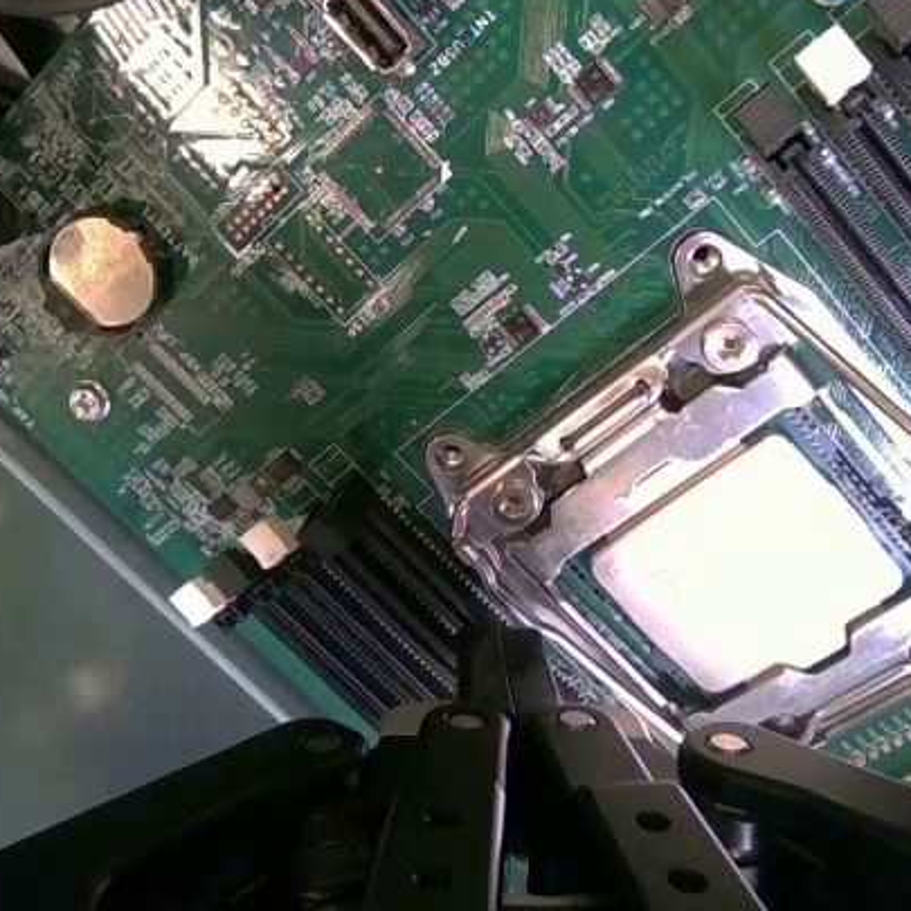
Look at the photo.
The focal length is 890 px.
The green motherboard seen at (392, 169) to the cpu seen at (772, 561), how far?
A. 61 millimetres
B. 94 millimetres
B.
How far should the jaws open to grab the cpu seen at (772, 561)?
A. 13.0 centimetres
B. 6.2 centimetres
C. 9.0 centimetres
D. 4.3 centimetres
D.
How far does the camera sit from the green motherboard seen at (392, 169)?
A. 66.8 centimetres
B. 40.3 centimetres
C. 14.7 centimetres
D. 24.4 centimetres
C.
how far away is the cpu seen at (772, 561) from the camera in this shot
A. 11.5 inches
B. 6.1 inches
B.
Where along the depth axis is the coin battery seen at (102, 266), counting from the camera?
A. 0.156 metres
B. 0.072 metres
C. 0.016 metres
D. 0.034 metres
A.
